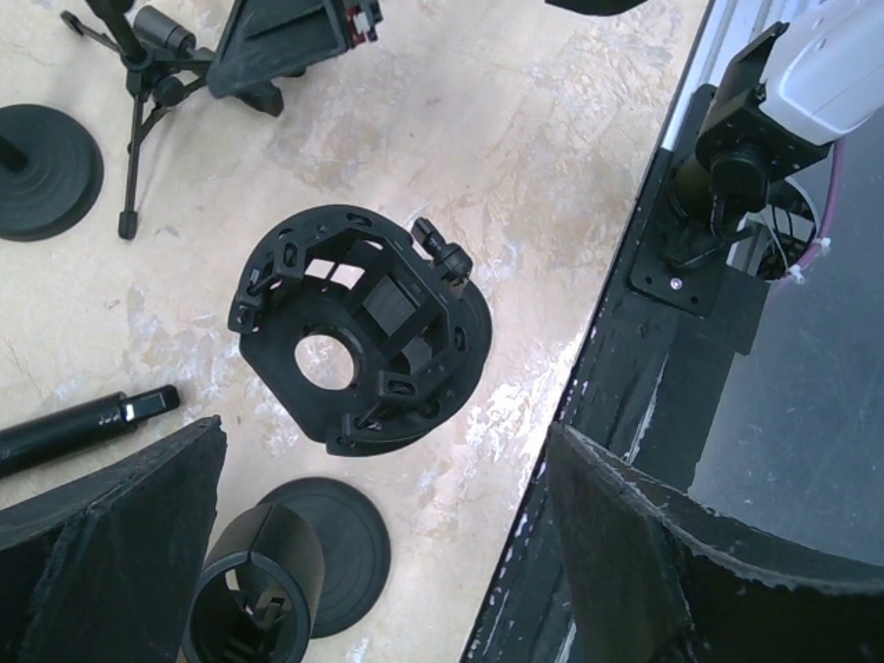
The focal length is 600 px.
Operator: If I push the thin stand at [24, 162] from its right side, will it move away from the centre or toward the centre of the photo?
(A) away from the centre
(B) toward the centre
Robot: A
Operator: To look directly at the thin stand at [24, 162], should a person sharing the camera's viewpoint turn right or left?
(A) right
(B) left
Robot: B
